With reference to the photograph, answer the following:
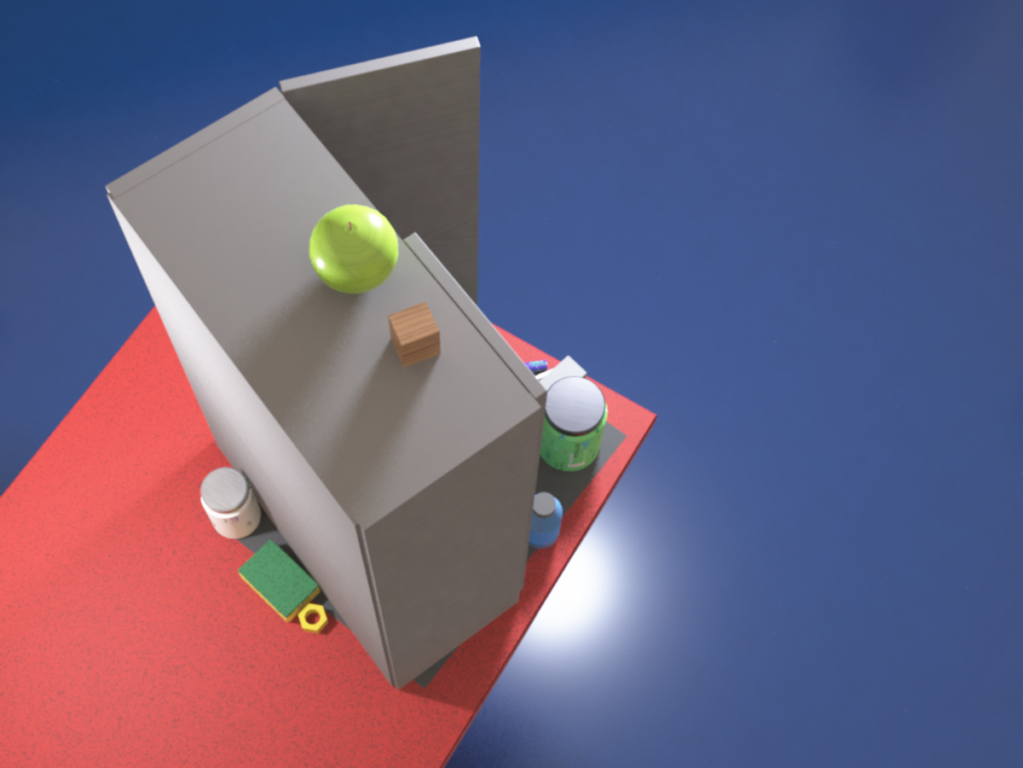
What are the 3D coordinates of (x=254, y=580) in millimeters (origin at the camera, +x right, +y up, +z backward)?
(-329, -251, -1810)

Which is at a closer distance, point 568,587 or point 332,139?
point 332,139

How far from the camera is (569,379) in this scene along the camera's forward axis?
1822 mm

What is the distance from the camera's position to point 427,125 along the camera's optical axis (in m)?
1.508

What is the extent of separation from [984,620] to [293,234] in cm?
182.7

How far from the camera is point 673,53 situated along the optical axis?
3179 millimetres

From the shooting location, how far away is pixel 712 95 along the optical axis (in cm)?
313.5

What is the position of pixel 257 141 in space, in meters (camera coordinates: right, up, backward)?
(-0.244, 0.233, -1.360)

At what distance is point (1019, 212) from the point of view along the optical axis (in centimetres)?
303.3

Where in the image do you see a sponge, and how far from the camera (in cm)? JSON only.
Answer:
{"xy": [279, 580], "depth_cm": 181.1}

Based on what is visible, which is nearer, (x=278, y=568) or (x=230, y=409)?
(x=230, y=409)

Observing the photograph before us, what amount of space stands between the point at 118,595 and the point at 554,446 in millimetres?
595

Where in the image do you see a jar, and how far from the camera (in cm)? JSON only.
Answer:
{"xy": [573, 423], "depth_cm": 179.7}

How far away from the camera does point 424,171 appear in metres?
1.588

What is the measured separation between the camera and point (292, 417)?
124.4 cm

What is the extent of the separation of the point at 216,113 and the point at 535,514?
5.390ft

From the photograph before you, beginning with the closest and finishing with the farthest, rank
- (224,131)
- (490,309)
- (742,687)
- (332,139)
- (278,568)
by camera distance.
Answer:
1. (224,131)
2. (332,139)
3. (278,568)
4. (742,687)
5. (490,309)

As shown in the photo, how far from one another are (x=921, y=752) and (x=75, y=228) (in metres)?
1.965

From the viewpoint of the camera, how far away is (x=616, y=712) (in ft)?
8.443
